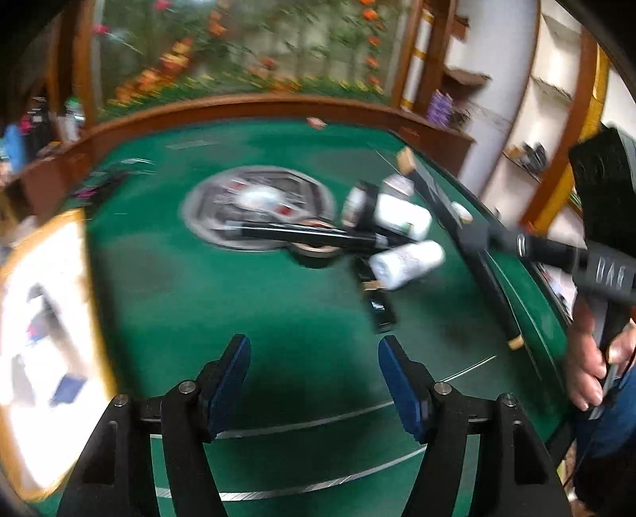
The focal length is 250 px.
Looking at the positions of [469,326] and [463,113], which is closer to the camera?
[469,326]

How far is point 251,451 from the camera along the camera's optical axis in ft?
0.40

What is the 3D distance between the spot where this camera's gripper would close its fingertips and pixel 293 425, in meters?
0.07

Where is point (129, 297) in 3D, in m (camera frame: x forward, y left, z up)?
(0.180, 0.173, -0.021)

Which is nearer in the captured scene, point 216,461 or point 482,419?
point 482,419

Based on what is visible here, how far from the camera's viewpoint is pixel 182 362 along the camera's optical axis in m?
0.15

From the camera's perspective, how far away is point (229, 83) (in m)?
0.92

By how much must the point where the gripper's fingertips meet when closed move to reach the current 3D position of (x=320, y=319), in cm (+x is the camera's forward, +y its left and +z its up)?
(6.5, -0.5, -0.2)

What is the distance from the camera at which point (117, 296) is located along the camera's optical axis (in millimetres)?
177

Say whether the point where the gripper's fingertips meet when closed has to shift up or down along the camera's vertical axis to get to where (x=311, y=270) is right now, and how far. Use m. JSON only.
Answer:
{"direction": "up", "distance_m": 0.038}

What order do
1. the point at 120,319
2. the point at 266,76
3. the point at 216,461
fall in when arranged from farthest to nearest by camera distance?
the point at 266,76 → the point at 120,319 → the point at 216,461

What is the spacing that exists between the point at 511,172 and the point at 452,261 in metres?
1.22

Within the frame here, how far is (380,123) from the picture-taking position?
3.923 ft

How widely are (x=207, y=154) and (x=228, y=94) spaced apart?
93.6 cm

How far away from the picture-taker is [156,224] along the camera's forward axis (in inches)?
9.71

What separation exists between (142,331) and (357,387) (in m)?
0.18

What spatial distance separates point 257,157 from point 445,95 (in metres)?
1.45

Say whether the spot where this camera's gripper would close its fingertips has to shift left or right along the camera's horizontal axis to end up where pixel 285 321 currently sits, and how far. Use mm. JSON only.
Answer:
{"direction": "left", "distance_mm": 22}

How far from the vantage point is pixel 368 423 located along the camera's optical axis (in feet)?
0.47

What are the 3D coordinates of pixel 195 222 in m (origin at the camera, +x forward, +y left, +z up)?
(0.257, 0.139, 0.061)

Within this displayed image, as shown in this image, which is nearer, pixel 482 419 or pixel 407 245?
pixel 482 419

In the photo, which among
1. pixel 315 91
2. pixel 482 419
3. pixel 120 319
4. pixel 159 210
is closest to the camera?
pixel 482 419

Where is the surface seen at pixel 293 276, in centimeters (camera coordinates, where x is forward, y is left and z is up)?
(22.1, 1.9, -0.2)

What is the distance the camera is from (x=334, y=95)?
1.07 m

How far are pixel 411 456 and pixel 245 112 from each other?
1353 millimetres

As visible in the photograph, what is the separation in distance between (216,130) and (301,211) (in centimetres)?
40.6

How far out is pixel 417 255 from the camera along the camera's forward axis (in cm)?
21.5
